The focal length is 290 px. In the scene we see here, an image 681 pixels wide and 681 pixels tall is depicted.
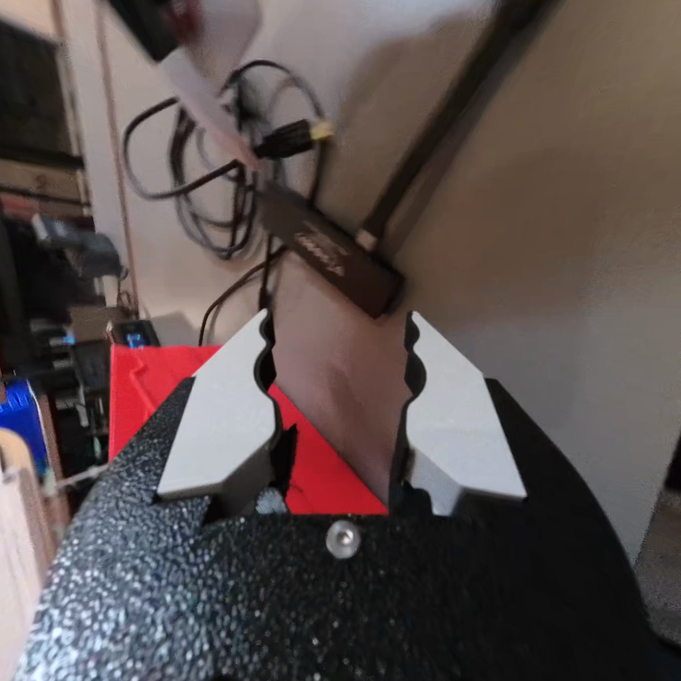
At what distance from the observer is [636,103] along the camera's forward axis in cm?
10.5

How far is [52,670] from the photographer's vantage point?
0.129 feet

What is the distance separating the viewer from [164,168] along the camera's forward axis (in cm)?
33.4

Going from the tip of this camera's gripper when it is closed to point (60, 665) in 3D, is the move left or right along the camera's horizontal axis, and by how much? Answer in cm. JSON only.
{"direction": "left", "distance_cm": 3.9}

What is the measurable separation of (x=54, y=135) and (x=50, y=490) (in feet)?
10.519

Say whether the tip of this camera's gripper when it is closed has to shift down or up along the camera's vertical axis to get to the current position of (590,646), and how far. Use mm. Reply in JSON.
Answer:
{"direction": "down", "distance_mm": 57}

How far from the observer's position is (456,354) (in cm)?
10.2

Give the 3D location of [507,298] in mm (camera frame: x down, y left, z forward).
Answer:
(-21, -82, 141)

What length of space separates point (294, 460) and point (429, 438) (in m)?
0.145

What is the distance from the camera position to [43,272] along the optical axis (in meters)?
1.308

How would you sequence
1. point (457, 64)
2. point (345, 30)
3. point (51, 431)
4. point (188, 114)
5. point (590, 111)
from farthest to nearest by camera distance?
point (51, 431) → point (188, 114) → point (345, 30) → point (457, 64) → point (590, 111)

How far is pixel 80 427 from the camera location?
1.469 m

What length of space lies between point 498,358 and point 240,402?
12.9 centimetres

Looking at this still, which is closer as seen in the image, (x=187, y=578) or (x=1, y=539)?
(x=187, y=578)

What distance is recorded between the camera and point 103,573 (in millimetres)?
49

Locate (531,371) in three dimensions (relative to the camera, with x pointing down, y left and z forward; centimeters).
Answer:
(1.5, -9.3, 13.9)

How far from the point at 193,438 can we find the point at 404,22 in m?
0.218

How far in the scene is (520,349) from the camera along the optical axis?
14.1 cm

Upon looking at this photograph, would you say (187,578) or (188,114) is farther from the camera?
(188,114)

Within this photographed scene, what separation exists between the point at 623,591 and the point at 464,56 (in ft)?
0.649

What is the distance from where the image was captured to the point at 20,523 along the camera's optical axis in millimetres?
323

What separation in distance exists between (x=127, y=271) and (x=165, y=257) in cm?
14.7

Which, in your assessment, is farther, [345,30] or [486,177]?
[345,30]

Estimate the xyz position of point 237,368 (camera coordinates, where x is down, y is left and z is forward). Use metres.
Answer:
(0.009, 0.034, 0.094)

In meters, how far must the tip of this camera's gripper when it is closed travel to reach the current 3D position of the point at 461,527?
0.114

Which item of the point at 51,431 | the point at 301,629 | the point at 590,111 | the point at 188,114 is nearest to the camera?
the point at 301,629

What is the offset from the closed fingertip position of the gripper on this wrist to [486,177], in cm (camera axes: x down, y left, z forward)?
(-6.4, -7.0, -1.3)
